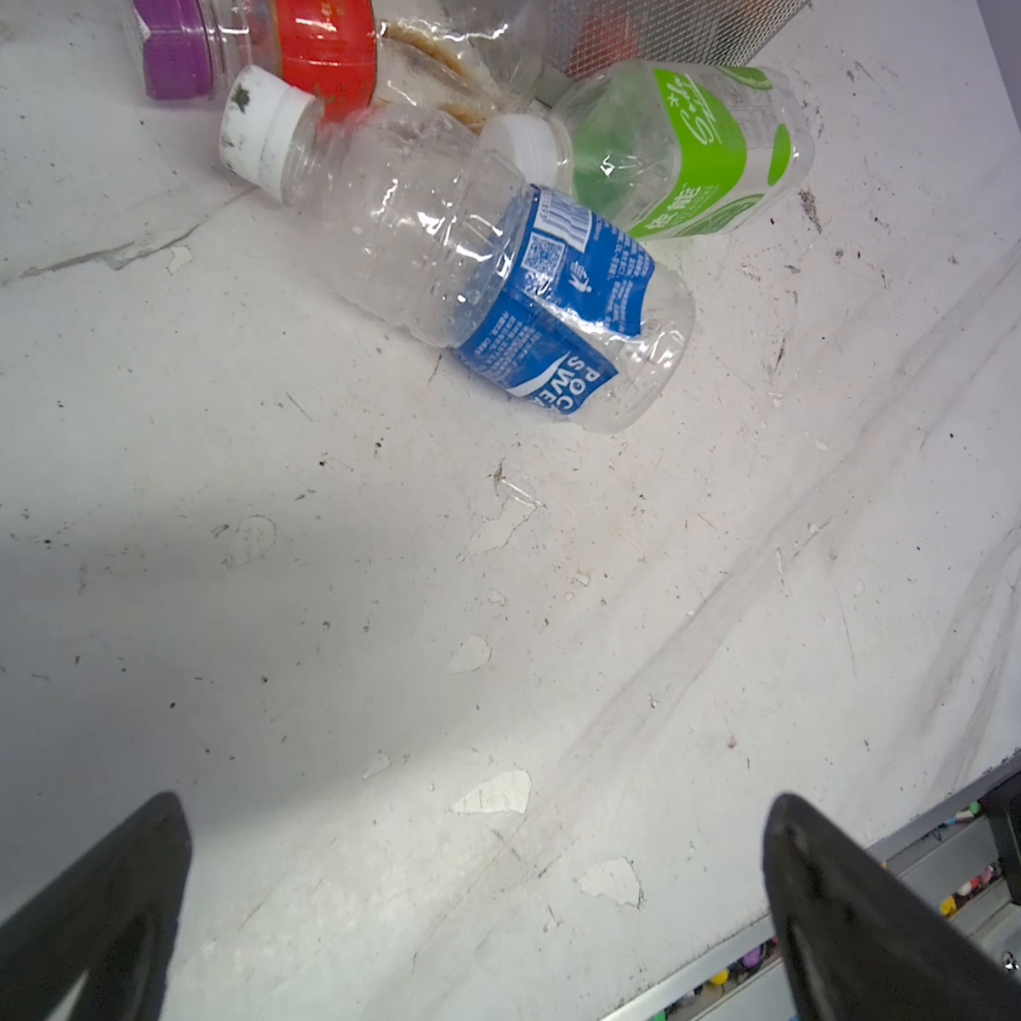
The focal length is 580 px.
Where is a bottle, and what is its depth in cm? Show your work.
Position in the image: (466, 253)
Opposite edges: (229, 94), (663, 386)
Size in the image = √((663 − 229)² + (386 − 94)²) = 523 px
True size ≈ 16.0 cm
Distance from the camera = focal length × true size / size in the image = 580 × 16.0 / 523 = 17.7 cm
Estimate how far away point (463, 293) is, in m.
0.19
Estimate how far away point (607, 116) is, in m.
0.22
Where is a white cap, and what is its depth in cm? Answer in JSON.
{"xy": [268, 104], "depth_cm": 17.4}
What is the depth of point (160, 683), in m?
0.17
